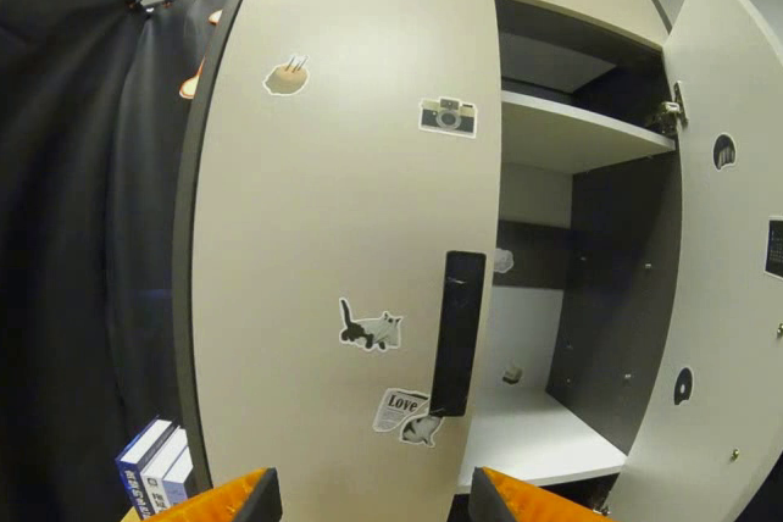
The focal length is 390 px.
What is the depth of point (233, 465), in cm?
32.7
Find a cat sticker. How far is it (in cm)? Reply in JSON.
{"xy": [370, 333], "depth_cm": 31.1}
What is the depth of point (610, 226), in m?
0.483
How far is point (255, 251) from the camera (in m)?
0.291
